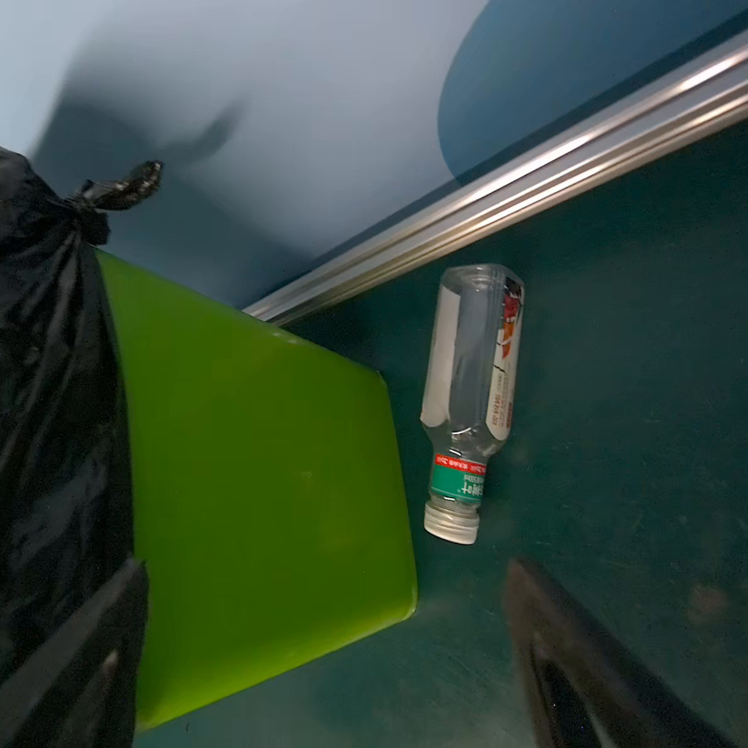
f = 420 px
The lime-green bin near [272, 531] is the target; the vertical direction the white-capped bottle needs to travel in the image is down.
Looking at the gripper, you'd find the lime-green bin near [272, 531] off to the left in this shot.
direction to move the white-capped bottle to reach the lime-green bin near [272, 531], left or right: left
